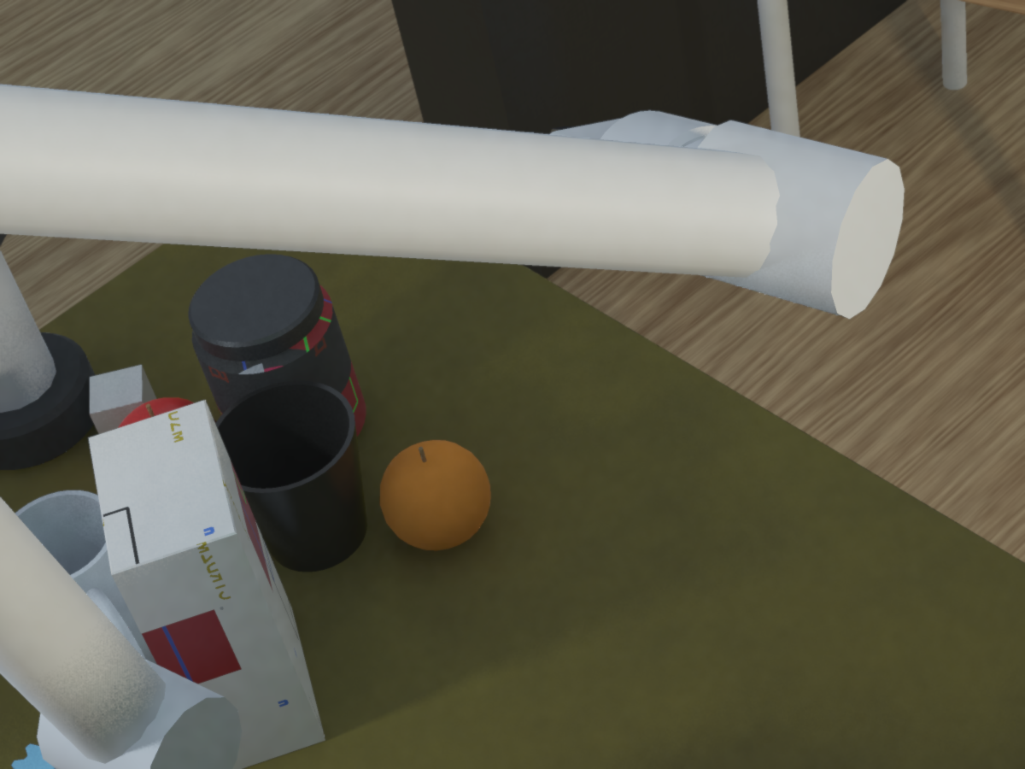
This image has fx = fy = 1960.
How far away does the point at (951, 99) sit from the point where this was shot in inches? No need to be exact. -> 92 inches.
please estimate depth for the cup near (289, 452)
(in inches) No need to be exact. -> 44 inches.
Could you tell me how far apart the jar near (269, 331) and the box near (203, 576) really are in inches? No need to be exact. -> 8 inches.
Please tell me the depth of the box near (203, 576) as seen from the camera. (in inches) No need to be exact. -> 36 inches.
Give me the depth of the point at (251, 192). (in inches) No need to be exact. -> 23 inches.
